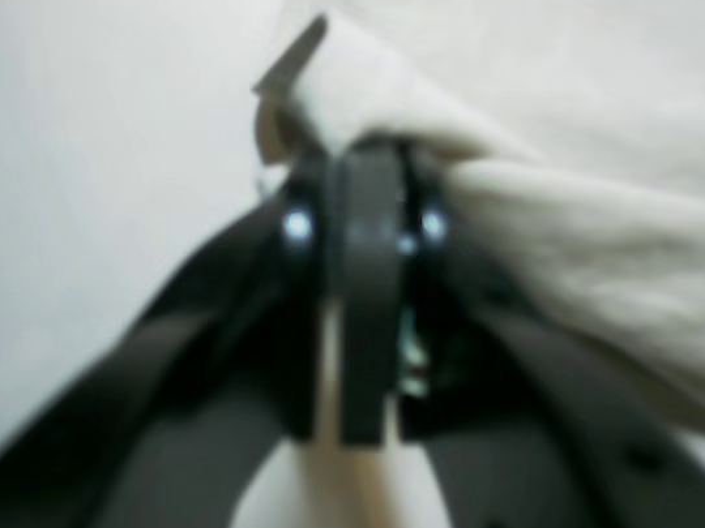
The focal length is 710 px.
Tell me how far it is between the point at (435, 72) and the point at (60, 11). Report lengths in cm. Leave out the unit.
12.7

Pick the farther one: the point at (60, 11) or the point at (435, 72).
point at (60, 11)

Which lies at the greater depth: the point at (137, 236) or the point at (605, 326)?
point at (137, 236)

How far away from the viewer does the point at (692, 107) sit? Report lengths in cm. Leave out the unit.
17.9

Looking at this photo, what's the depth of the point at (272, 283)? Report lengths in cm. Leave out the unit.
9.2

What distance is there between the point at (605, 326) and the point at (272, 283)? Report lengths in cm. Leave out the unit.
10.5

